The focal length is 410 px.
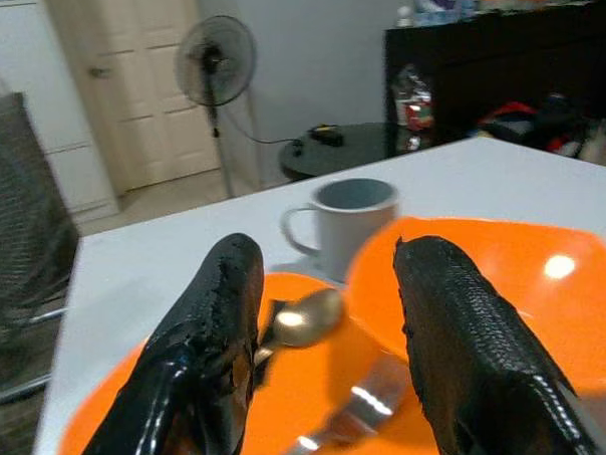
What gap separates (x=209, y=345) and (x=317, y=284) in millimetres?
302

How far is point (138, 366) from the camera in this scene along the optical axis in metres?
0.061

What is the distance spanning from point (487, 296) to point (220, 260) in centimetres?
4.9

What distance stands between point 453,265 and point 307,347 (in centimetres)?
25.1

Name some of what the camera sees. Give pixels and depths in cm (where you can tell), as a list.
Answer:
- mug [349, 227]: 35.7 cm
- fan [213, 60]
- orange bowl [541, 287]

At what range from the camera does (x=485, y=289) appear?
0.229 ft

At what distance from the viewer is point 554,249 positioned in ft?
1.070

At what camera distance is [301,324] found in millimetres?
313

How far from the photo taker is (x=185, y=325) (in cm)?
6.3

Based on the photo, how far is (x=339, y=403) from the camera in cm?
26.3

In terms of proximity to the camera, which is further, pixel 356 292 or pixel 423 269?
pixel 356 292

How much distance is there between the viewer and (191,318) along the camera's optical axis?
64 mm

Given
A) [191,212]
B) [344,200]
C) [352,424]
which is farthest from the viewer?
[191,212]

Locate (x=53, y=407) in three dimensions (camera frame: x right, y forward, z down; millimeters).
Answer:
(-183, 301, 132)

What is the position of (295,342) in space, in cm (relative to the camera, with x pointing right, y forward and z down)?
(-0.6, 31.0, 8.6)

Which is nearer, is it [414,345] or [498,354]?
[498,354]

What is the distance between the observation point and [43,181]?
2.660ft
